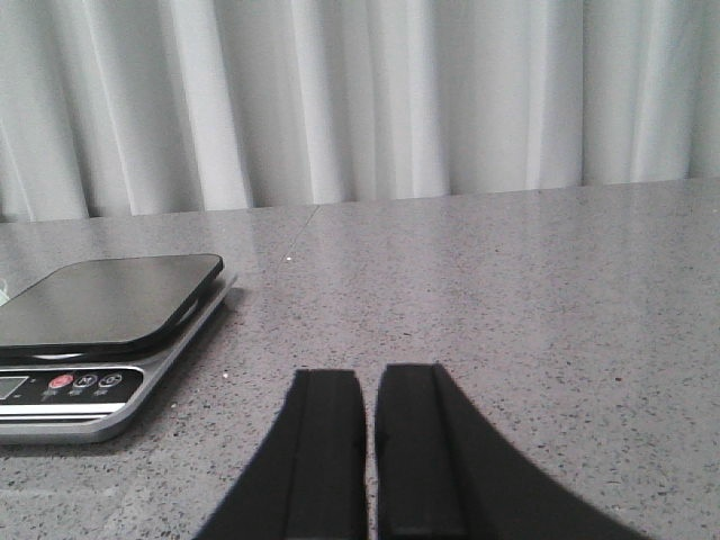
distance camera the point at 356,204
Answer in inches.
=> 28.1 in
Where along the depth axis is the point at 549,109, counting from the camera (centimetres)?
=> 65.9 cm
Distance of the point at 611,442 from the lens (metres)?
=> 0.255 m
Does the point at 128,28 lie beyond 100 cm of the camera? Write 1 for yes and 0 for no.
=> 0
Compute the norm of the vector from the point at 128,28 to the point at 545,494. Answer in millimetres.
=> 754 mm
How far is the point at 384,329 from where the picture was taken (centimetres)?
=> 38.0 cm
